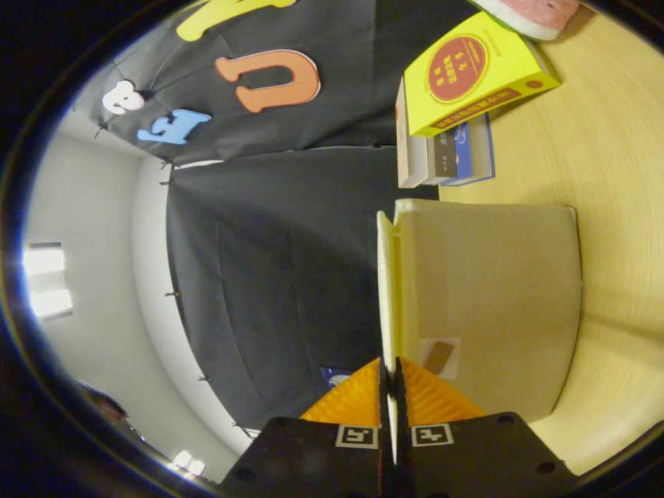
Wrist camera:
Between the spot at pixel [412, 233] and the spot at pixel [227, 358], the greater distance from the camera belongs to the spot at pixel [227, 358].
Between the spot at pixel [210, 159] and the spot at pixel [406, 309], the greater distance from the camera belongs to the spot at pixel [210, 159].
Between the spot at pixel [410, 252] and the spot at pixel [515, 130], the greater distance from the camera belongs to the spot at pixel [515, 130].
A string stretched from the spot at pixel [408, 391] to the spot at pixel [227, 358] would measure 127.4 centimetres.
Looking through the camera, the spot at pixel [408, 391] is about 9.2 centimetres away.
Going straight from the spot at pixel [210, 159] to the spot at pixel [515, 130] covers 132.2 centimetres.
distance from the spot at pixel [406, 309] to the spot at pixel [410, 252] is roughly 4.2 centimetres
